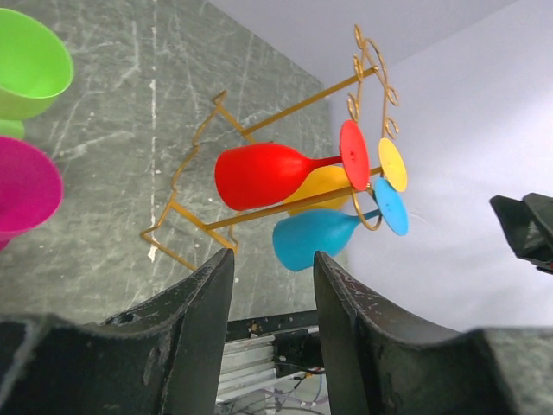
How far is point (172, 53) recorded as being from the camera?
655mm

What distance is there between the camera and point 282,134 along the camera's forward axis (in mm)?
869

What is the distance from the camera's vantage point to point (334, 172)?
1.607 ft

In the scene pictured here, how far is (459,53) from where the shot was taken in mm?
887

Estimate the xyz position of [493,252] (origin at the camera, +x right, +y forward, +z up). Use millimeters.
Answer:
(505, 775, -98)

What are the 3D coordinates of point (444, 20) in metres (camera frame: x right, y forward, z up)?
(0.433, 0.857, 0.486)

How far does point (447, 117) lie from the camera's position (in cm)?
88.6

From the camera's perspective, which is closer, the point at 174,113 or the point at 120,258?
the point at 120,258

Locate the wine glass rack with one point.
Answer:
(302, 105)

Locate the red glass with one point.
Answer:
(260, 175)

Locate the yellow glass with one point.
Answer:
(393, 164)

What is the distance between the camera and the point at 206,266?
119mm

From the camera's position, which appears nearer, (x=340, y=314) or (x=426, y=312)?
(x=340, y=314)

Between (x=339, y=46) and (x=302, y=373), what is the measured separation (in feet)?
2.771

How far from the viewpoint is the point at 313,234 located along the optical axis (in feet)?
1.470

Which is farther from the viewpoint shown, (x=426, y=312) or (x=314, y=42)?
(x=314, y=42)

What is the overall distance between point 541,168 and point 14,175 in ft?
3.065

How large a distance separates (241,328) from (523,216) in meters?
0.484

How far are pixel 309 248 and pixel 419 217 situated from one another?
55.8cm

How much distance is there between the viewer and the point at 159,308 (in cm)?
8.1
